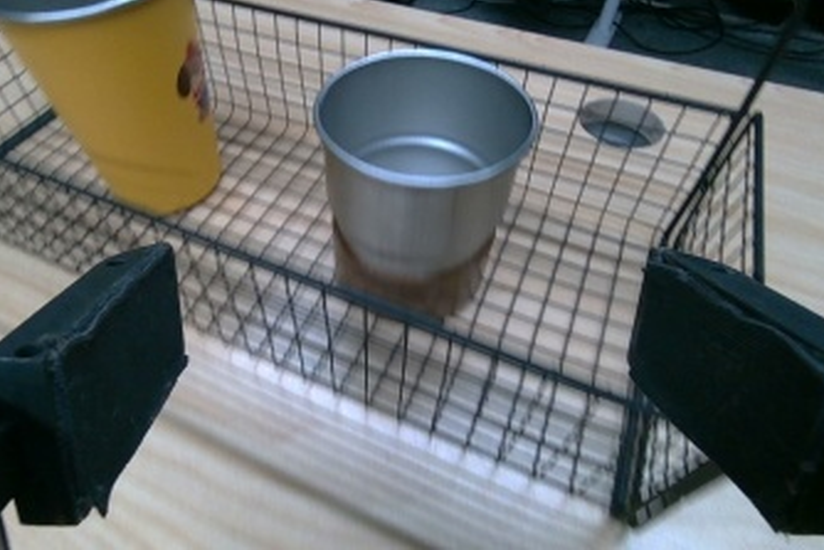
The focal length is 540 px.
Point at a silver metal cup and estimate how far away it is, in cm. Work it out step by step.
Location: (428, 117)
Endpoints: (415, 50), (450, 267)
Size in pixels = sqrt((450 - 415)**2 + (267 - 50)**2) = 220 px
Real size ~ 9.0 cm
Distance = focal length * real size / size in pixels = 540 * 9.0 / 220 = 22.1 cm
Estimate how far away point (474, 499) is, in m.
0.187
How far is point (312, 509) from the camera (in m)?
0.186
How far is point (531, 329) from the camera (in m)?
0.230
